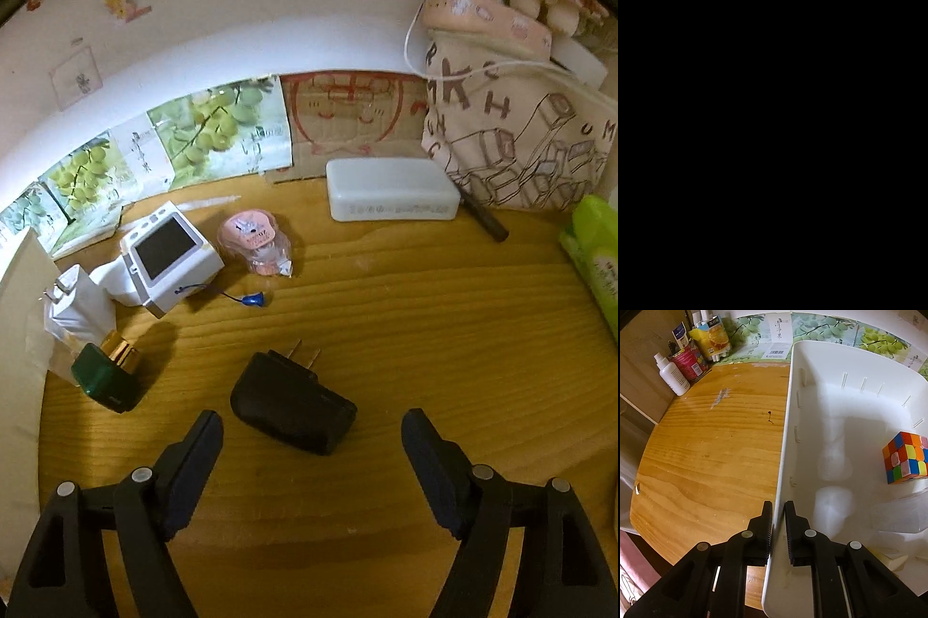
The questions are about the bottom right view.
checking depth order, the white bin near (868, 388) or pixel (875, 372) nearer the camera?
The nearer one is pixel (875, 372).
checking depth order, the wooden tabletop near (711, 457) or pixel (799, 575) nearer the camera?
The nearer one is pixel (799, 575).
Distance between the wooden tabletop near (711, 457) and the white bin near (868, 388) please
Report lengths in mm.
Close to 300 mm.
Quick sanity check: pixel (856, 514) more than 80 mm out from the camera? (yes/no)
yes
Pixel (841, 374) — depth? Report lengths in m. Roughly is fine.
The depth is 0.19 m.
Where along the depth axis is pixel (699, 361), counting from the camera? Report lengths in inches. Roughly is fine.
Its depth is about 10 in.
